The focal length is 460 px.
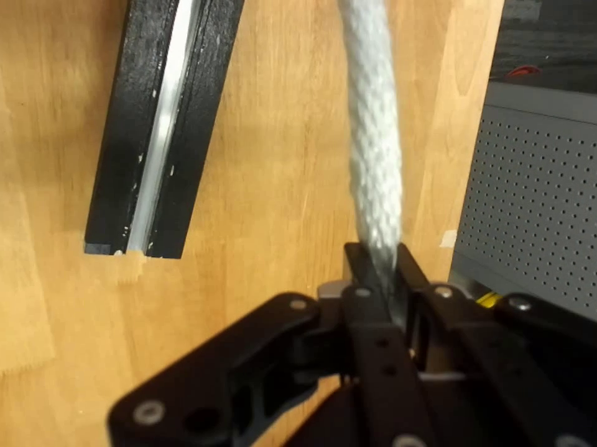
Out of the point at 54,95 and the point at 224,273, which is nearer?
the point at 54,95

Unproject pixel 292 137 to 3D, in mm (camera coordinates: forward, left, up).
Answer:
(417, 5, 79)

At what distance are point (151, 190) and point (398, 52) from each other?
27.0 cm

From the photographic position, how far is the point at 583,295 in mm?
979

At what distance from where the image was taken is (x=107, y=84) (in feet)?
1.089

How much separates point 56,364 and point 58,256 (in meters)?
0.104

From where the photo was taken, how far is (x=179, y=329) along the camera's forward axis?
0.437 m

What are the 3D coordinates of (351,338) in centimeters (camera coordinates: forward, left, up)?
(10.0, -1.2, -2.5)

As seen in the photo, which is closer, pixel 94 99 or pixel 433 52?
pixel 94 99

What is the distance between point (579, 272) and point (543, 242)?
101 millimetres

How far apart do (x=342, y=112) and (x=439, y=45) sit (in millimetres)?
124

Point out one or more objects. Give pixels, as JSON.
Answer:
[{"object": "rope", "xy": [375, 124]}]

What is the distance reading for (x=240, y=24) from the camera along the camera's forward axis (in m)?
0.360

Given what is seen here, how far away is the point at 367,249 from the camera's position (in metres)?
0.157

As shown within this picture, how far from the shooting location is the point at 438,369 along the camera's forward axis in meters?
0.115

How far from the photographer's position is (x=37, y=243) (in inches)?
13.75

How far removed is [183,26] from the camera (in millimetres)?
287

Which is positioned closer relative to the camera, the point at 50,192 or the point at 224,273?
the point at 50,192
